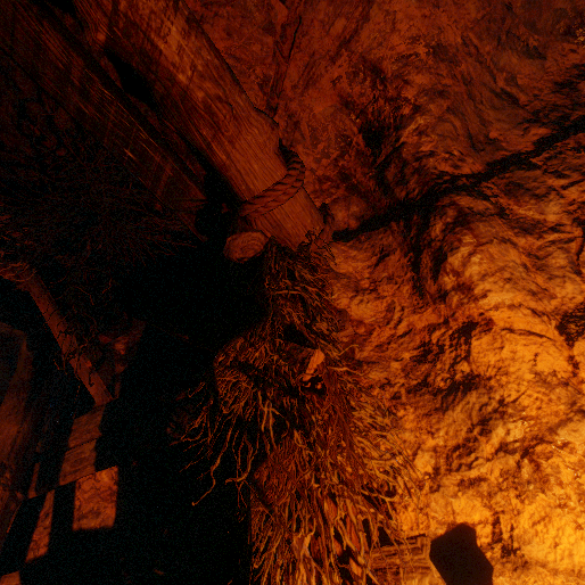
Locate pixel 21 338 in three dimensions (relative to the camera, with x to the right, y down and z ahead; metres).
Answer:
(-2.93, 0.50, 3.89)

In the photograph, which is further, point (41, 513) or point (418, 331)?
point (41, 513)

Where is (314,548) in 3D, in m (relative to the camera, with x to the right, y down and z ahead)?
(0.08, 0.98, 1.41)

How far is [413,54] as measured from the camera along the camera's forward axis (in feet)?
6.85

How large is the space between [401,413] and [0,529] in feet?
9.43

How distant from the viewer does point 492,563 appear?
158 centimetres

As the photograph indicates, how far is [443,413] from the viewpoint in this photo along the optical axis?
73.8 inches

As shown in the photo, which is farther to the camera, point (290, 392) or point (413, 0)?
point (413, 0)

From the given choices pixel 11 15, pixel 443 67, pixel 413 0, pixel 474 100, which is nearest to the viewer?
pixel 11 15

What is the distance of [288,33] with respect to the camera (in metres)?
2.18

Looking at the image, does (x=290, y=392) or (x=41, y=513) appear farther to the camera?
(x=41, y=513)

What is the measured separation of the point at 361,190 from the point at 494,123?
95 cm

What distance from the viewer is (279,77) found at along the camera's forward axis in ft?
7.52

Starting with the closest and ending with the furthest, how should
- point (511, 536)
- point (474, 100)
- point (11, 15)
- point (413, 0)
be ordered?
point (511, 536) < point (11, 15) < point (413, 0) < point (474, 100)

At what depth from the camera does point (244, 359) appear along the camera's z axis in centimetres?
179

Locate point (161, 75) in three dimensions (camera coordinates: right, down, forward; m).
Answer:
(-0.56, -0.92, 1.54)

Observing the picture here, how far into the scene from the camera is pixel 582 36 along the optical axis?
2418 mm

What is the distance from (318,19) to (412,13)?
0.53 metres

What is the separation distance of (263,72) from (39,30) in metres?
1.17

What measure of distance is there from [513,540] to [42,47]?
10.3 feet

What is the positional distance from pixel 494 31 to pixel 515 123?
22.7 inches

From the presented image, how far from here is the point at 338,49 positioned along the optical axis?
218cm

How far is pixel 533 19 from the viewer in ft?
7.77
